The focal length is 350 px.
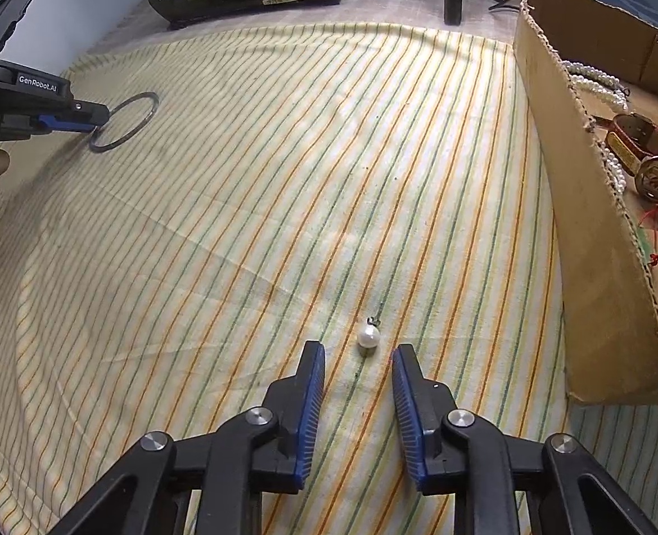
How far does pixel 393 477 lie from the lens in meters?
0.106

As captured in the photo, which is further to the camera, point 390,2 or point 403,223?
point 390,2

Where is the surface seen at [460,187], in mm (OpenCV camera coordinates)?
(62, -38, 152)

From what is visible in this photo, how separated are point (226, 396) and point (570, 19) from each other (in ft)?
1.046

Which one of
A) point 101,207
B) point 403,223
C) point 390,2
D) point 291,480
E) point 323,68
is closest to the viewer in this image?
point 291,480

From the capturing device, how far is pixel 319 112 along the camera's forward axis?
19.1 centimetres

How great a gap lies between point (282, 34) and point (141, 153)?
158 mm

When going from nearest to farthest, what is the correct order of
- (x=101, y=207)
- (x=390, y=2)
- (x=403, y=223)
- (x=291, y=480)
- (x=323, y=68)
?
(x=291, y=480) < (x=403, y=223) < (x=101, y=207) < (x=323, y=68) < (x=390, y=2)

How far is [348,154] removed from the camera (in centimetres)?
17.1

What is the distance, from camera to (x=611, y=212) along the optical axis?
0.073 meters

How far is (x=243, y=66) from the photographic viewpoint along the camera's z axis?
235 millimetres

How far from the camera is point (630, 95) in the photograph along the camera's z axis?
16.1cm

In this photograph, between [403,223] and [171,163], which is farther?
[171,163]

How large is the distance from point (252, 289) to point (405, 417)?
8.5 cm

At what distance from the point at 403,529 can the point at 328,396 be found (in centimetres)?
5.9

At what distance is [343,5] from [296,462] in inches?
14.48

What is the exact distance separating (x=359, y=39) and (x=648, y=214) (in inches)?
9.22

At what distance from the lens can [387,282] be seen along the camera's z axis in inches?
5.43

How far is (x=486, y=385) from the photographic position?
0.372 feet

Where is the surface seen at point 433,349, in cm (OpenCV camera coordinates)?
(3.9, 3.1, 12.3)

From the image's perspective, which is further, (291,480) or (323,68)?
(323,68)

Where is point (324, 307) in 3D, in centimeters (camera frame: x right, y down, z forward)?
(-0.2, 1.6, 13.7)

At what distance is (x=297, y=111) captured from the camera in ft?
0.640
